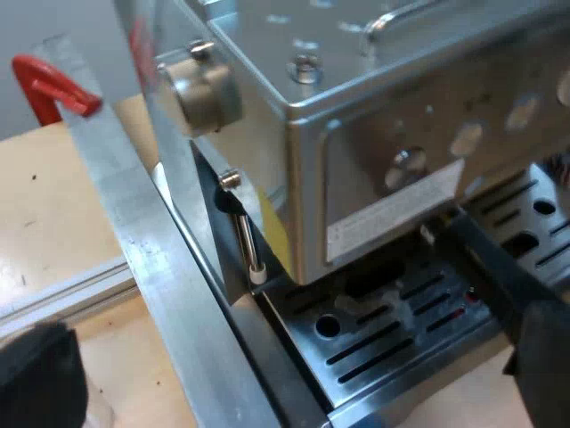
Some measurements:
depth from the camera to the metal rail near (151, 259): 461 millimetres.
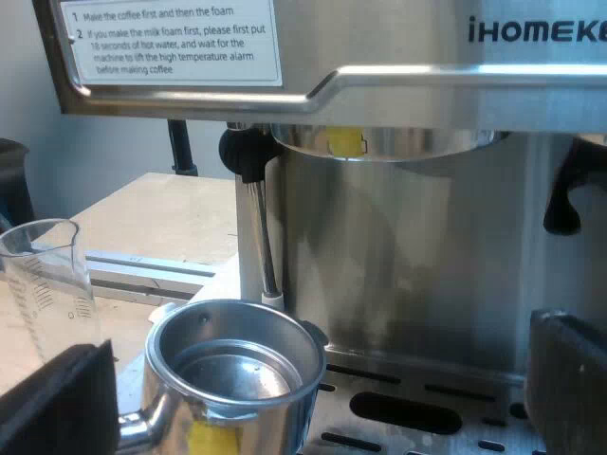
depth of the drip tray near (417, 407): 297 millimetres.
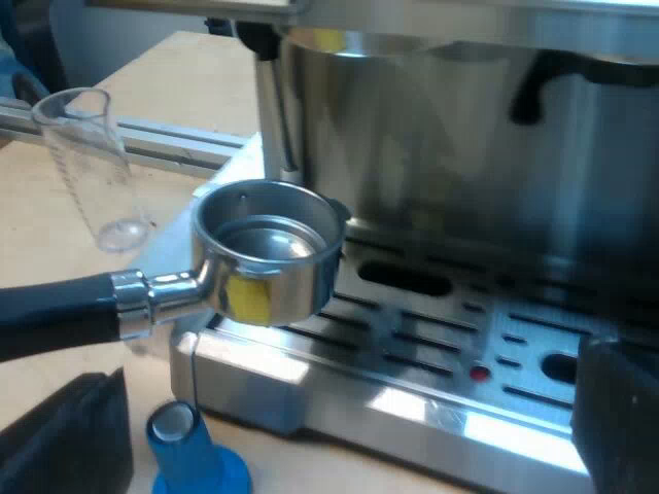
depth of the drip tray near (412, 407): 297 millimetres.
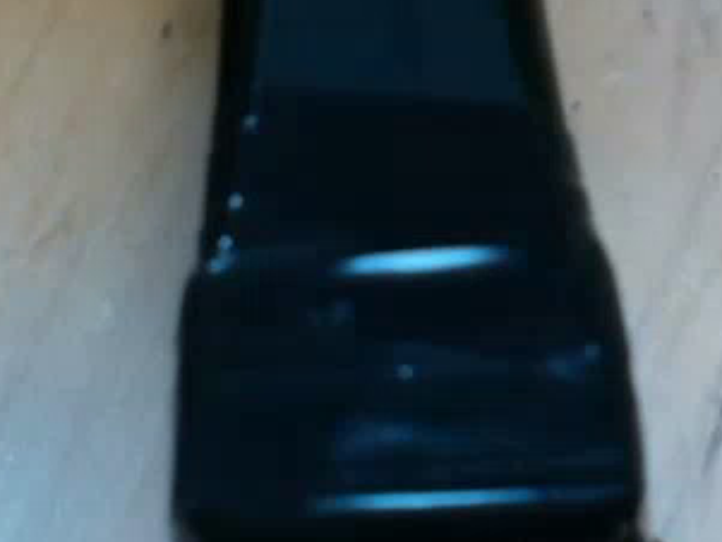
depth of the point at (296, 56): 97 millimetres.
